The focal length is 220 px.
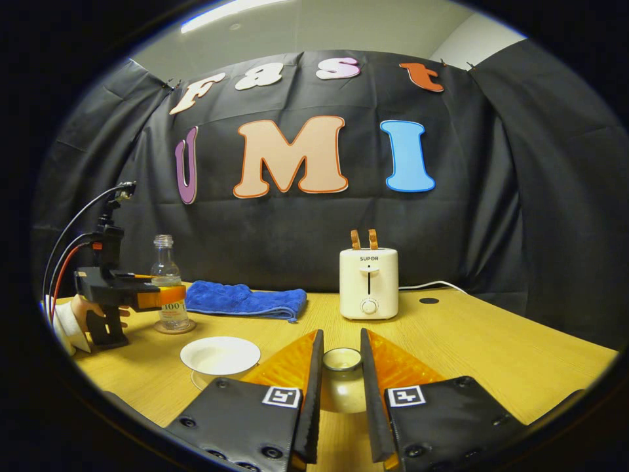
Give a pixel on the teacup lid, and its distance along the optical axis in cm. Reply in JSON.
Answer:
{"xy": [342, 380], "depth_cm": 9.3}

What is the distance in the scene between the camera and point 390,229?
634mm

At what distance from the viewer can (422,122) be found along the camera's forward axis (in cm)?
60.1

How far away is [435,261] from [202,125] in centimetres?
109.1

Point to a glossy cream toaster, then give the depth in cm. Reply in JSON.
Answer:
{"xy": [369, 283], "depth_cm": 41.4}

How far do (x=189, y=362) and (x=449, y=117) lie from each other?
103.0cm

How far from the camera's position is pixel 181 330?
1.034ft

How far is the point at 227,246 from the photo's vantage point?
2.311ft

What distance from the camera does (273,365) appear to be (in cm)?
9.0

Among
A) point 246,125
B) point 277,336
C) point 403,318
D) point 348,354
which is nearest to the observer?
point 348,354

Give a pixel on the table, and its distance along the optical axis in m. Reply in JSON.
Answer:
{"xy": [501, 354], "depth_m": 0.165}

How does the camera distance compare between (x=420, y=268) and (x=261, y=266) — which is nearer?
(x=420, y=268)

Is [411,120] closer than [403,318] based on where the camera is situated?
No

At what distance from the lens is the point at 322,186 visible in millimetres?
659

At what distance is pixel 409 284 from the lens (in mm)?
635

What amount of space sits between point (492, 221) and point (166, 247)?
2.963 ft

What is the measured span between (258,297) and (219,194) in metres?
0.424

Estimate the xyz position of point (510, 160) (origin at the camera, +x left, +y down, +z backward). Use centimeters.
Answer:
(-70.0, -33.3, -46.9)

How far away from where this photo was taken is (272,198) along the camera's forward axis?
68.2 cm

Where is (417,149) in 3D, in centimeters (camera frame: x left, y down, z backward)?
(-34.2, -34.5, -60.4)
